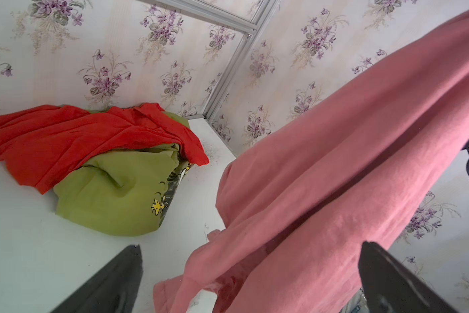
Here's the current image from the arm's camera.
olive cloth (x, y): (117, 197)
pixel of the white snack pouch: not visible
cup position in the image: cup not found
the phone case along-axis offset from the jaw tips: phone case not visible
